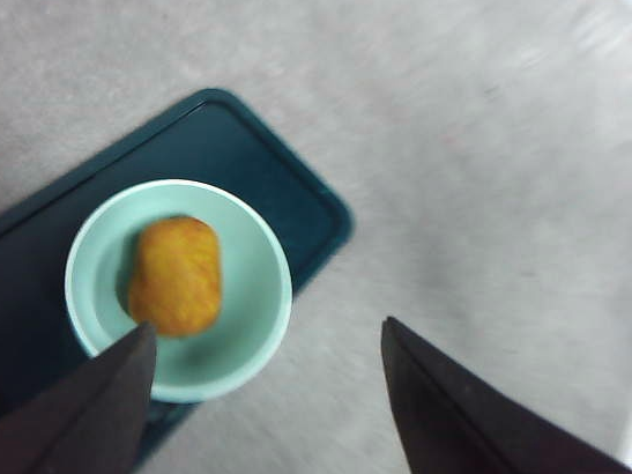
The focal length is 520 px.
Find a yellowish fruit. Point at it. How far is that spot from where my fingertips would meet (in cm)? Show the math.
Where the fingertips would meet: pixel (275, 335), depth ≈ 12.3 cm
Yellowish fruit: pixel (176, 275), depth ≈ 30.1 cm
Ahead = object depth − fingertip depth = 30.1 − 12.3 = 17.8 cm
Right of the fingertips ≈ -5.5 cm
Down from the fingertips ≈ 0.9 cm
Straight-line distance = √(ahead² + right² + down²) = √(17.8² + (-5.5)² + 0.9²) = 18.7 cm
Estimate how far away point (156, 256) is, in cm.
30.4
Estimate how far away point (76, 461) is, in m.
0.08
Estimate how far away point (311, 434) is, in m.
0.33
